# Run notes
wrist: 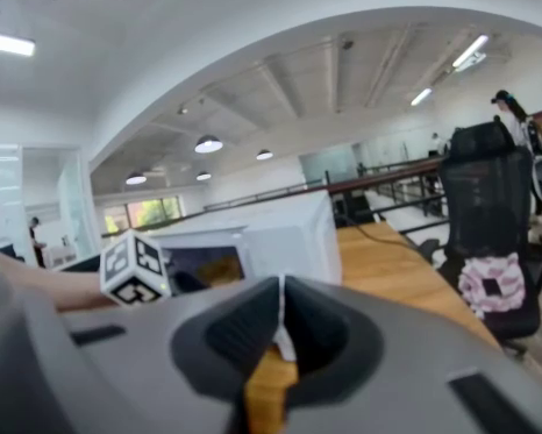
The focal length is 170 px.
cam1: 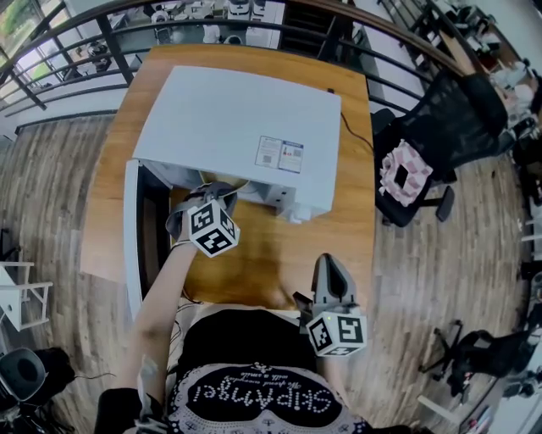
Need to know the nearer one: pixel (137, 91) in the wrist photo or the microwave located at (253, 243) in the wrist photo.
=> The microwave located at (253, 243) in the wrist photo.
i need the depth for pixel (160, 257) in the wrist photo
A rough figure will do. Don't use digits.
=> Twenty-five centimetres.
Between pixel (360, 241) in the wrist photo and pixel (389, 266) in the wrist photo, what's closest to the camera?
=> Pixel (389, 266) in the wrist photo.
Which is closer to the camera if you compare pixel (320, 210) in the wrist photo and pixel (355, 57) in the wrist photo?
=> Pixel (320, 210) in the wrist photo.
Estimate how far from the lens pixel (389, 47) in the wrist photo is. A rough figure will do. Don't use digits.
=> Two hundred twelve centimetres.
